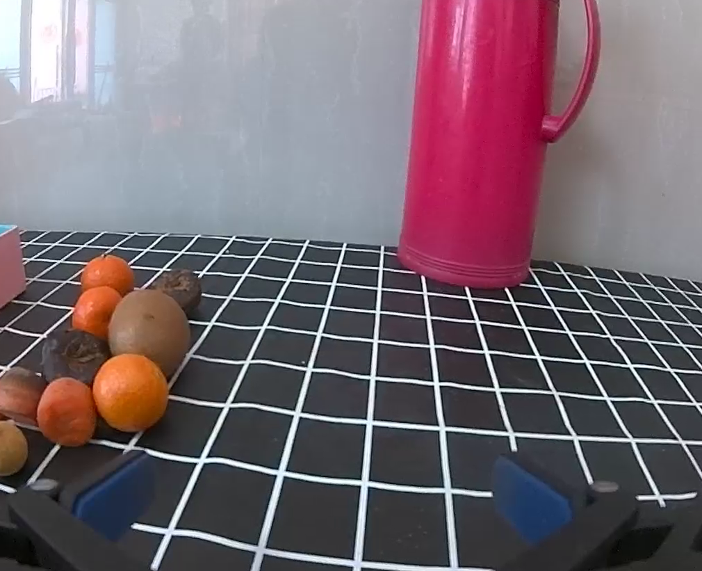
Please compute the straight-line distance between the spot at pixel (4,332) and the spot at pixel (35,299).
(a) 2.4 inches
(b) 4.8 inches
(a)
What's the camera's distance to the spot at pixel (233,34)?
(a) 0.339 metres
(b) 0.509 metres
(b)
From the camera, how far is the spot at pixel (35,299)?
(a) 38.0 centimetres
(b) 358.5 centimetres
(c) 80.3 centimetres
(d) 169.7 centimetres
(a)
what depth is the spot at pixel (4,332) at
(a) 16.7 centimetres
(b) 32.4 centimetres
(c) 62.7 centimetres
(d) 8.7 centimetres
(b)
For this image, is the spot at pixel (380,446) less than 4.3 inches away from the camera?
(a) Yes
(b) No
(b)
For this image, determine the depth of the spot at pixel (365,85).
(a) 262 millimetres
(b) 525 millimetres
(b)
